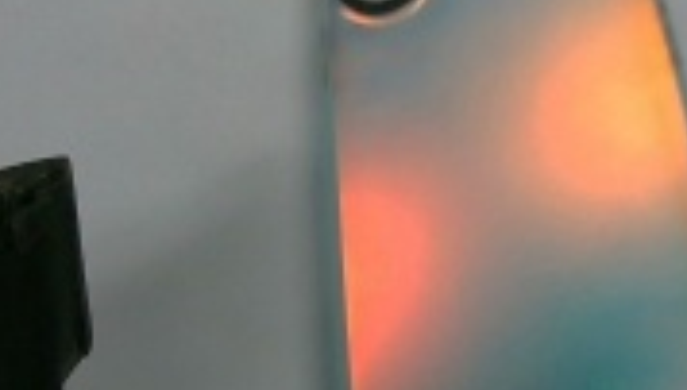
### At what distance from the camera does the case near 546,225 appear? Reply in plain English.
The case near 546,225 sits 0.167 metres from the camera.

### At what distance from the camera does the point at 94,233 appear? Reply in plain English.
The point at 94,233 sits 0.179 metres from the camera.

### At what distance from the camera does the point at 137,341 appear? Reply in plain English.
The point at 137,341 sits 0.169 metres from the camera.

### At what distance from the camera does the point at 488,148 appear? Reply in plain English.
The point at 488,148 sits 0.175 metres from the camera.

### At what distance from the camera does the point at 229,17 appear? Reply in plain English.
The point at 229,17 sits 0.196 metres from the camera.

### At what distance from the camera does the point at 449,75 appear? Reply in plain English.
The point at 449,75 sits 0.183 metres from the camera.

